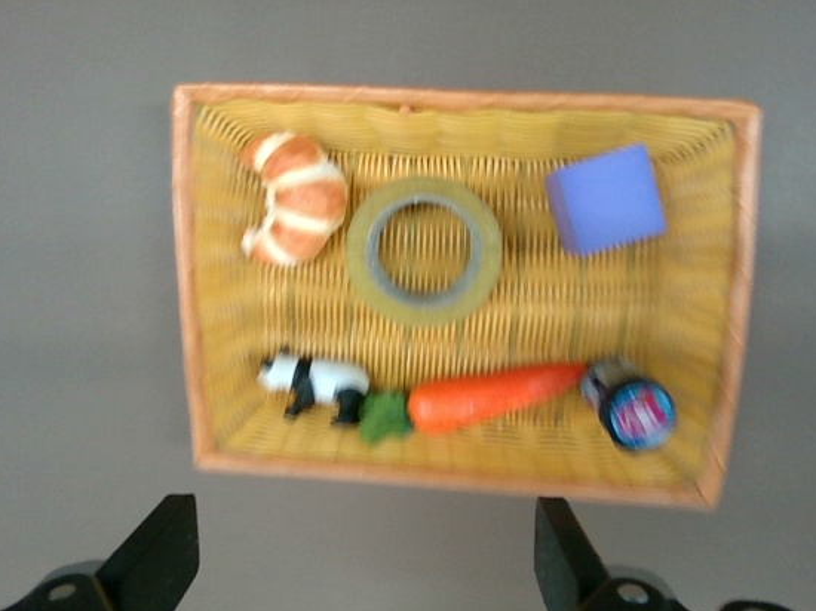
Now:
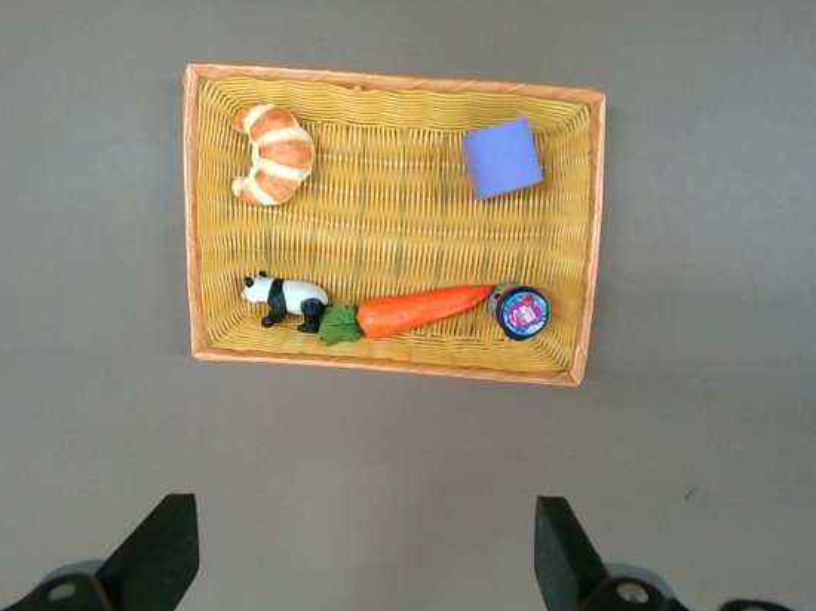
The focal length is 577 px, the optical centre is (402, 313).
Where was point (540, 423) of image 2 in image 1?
[646, 533]
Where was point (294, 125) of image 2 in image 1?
[320, 160]
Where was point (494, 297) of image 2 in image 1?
[592, 384]
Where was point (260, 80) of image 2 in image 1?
[273, 103]
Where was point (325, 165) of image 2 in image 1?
[362, 208]
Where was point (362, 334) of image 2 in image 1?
[415, 430]
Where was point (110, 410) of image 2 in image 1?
[103, 512]
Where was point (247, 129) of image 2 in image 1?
[258, 167]
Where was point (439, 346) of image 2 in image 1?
[516, 444]
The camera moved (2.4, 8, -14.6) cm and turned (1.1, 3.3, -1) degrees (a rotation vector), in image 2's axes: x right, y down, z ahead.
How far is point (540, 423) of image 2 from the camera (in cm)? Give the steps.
In image 1: (646, 533)
Lens distortion: small
Corrected for the turn = (646, 533) rotated by (-1.1, -3.3, 1) degrees = (605, 545)
Shift in y = 545 − 423 = 122 px
Pixels from centre = 545 − 313 = 232 px
Depth = (focal length × move down − pixels from centre × move ahead) / shift = (577 × 8 − 232 × (-14.6)) / 122 = (4616 − (-3387.2)) / 122 = 8003.2 / 122 = 65.6 cm
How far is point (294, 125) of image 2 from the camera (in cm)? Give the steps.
In image 1: (320, 160)
Lens distortion: small
Corrected for the turn = (320, 160) rotated by (-1.1, -3.3, 1) degrees = (289, 169)
Shift in y = 169 − 125 = 44 px
Pixels from centre = 169 − 313 = -144 px
Depth = (focal length × move down − pixels from centre × move ahead) / shift = (577 × 8 − (-144) × (-14.6)) / 44 = (4616 − 2102.4) / 44 = 2513.6 / 44 = 57.1 cm
